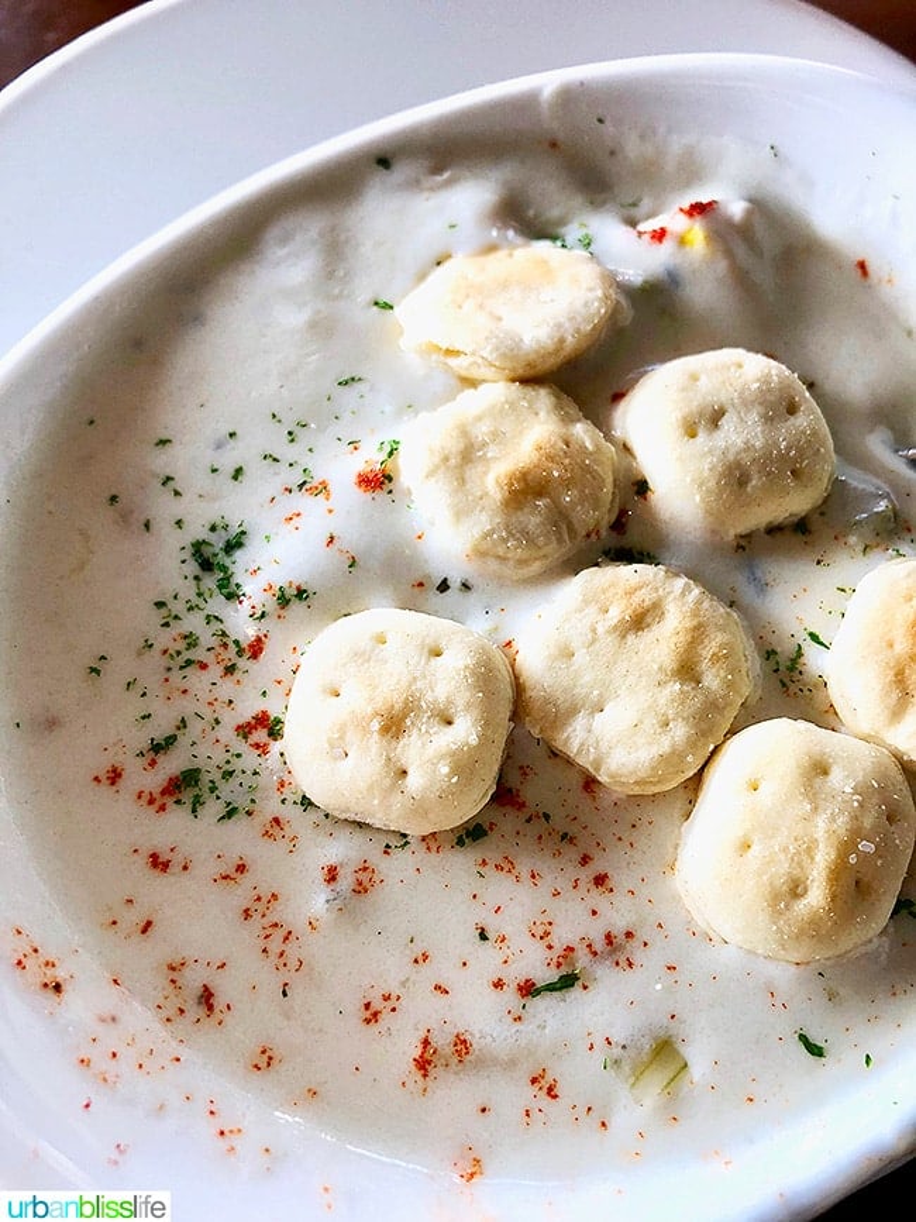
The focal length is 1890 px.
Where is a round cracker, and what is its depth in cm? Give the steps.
Location: (633, 674)
Opposite edges: (515, 663), (751, 688)
Size in pixels = sqrt((751 - 515)^2 + (688 - 663)^2) = 237 px
Physical size: about 1.9 cm
Depth = focal length * physical size / size in pixels = 1890 * 1.9 / 237 = 15.2 cm
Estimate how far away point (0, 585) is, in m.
0.15
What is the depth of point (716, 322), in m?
0.17
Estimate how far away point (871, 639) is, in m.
0.15
